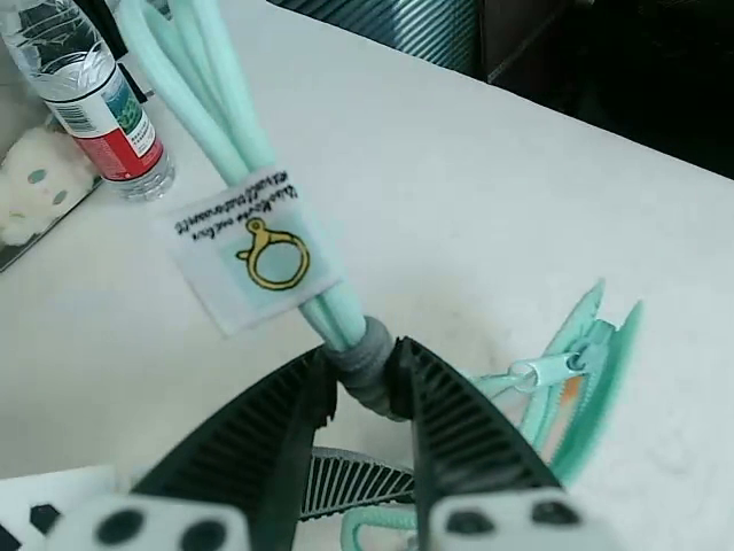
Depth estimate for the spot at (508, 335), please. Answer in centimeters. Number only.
38.6

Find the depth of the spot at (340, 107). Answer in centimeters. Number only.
53.5

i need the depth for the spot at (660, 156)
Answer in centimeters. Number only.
46.5

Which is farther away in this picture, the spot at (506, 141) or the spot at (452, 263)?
spot at (506, 141)

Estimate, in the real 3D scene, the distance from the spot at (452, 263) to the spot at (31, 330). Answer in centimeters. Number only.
34.5

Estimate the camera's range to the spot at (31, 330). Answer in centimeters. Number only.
41.8

